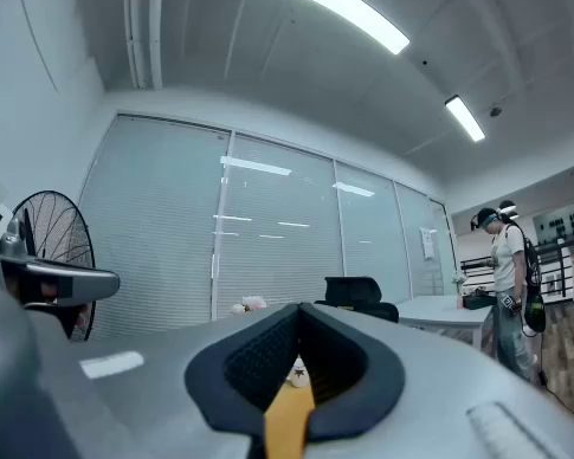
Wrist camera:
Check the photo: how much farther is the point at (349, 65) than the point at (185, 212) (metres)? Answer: It's 0.56 meters farther away.
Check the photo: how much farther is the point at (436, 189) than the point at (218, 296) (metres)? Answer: It's 2.00 meters farther away.
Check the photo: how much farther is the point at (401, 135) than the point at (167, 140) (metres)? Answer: It's 1.61 meters farther away.
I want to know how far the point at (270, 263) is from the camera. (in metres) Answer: Looks like 1.38 meters.
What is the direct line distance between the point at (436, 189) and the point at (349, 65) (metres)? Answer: roughly 3.18 meters
